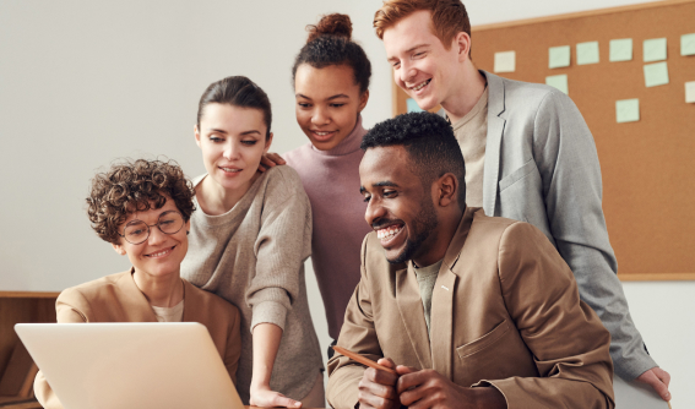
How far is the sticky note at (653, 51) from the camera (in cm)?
287.5
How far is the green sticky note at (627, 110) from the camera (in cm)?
291.6
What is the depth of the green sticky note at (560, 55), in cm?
303.4
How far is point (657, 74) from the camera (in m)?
2.873
